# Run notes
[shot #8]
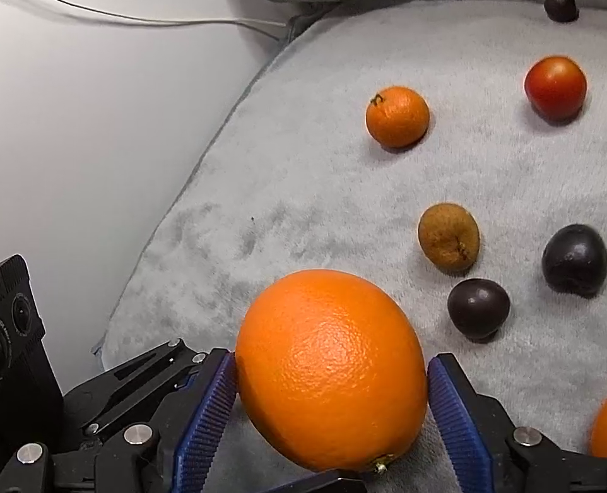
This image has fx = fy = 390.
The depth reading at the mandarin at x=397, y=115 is 202 millimeters.
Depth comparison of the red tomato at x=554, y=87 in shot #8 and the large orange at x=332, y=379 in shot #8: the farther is the red tomato.
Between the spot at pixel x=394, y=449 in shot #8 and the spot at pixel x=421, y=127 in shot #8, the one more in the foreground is the spot at pixel x=394, y=449 in shot #8.
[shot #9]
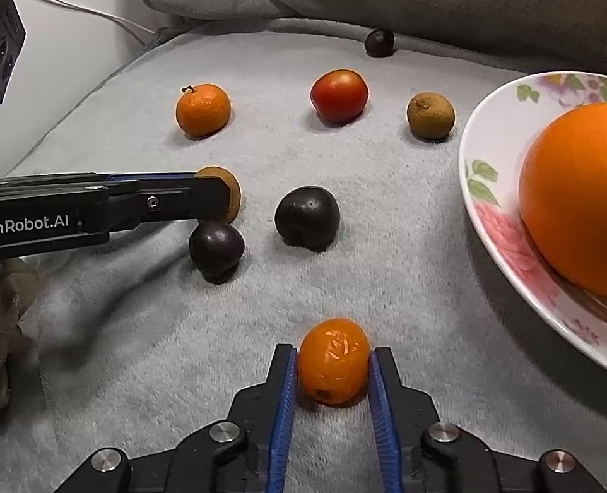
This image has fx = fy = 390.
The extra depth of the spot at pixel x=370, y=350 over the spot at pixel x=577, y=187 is 44 millimeters.
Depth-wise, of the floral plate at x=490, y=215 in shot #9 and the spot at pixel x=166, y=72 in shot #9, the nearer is the floral plate at x=490, y=215 in shot #9.
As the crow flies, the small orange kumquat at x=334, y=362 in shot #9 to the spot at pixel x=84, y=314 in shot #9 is 135 millimeters.
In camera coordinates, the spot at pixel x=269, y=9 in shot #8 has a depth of 383 millimeters.
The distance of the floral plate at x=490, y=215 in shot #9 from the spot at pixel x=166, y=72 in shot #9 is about 343 millimeters.
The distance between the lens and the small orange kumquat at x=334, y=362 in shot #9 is 116 millimeters.
